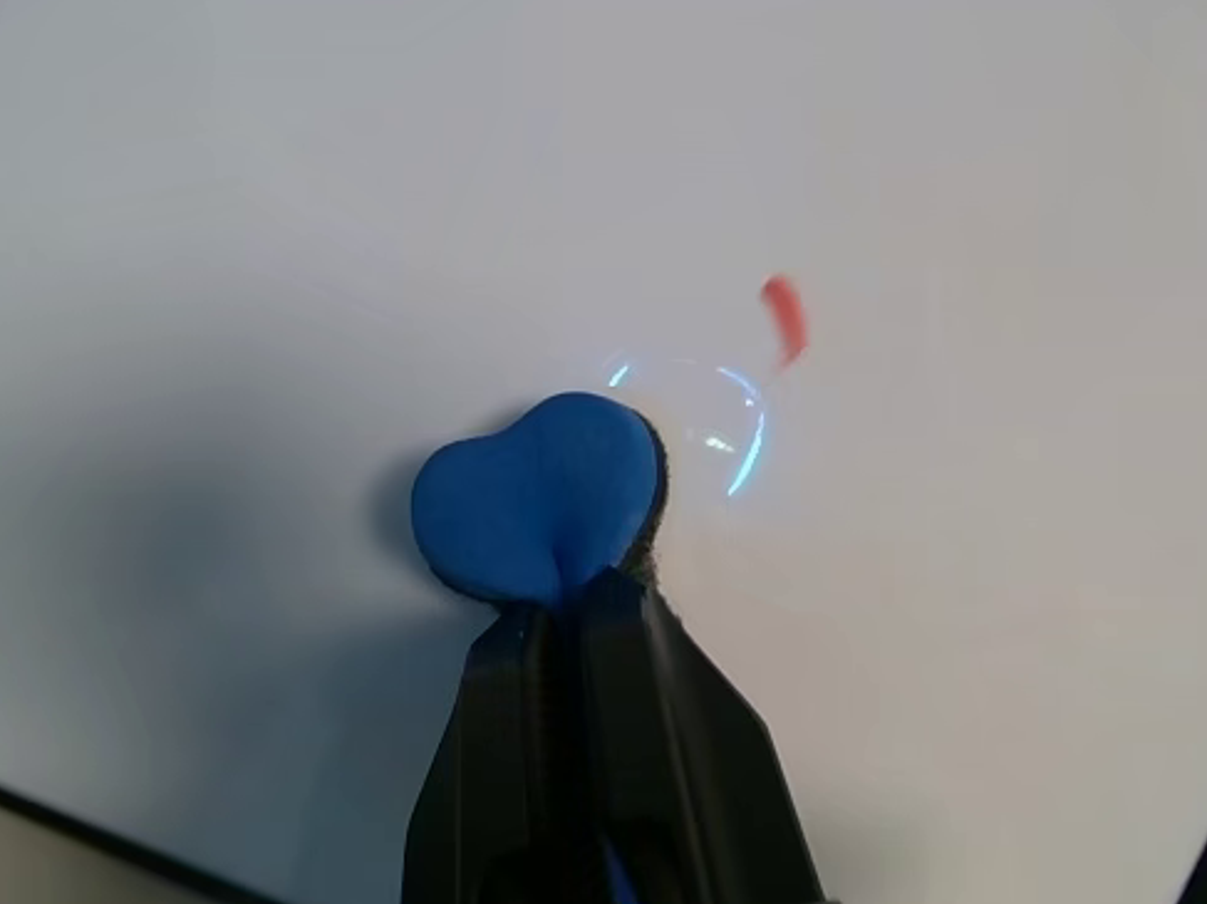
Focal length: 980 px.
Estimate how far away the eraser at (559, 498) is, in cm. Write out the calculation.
Actual span ≈ 3.5 cm
Opposite edges: (427, 561), (662, 450)
Span in the image = sqrt((662 - 427)^2 + (561 - 450)^2) = 260 px
Distance from the camera = focal length * actual span / span in the image = 980 * 3.5 / 260 = 13.2 cm
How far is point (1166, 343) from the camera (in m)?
0.15
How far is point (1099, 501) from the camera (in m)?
0.15
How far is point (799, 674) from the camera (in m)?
0.16
